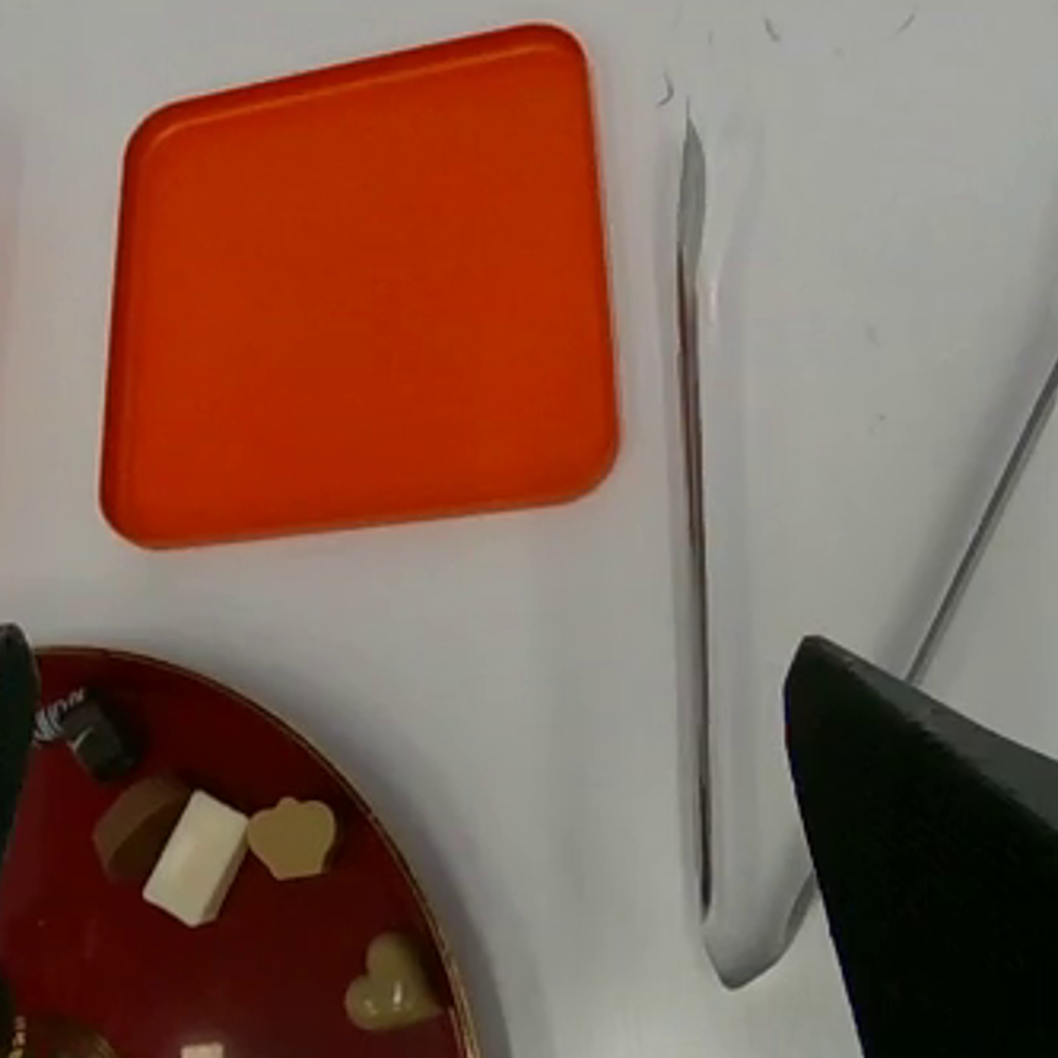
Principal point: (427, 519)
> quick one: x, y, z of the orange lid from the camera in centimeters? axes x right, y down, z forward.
(-2.3, -7.1, 44.8)
